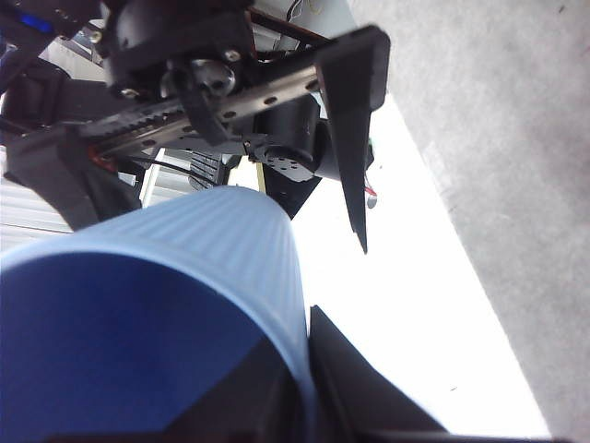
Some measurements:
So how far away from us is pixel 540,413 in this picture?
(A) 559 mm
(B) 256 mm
B

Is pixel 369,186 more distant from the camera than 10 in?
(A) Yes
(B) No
A

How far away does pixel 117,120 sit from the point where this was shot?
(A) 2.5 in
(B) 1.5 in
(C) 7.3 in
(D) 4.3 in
C

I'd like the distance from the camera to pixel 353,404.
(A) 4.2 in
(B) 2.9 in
B

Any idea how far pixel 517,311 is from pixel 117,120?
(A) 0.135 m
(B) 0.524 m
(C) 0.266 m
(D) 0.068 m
C

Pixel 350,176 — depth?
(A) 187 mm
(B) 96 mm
A

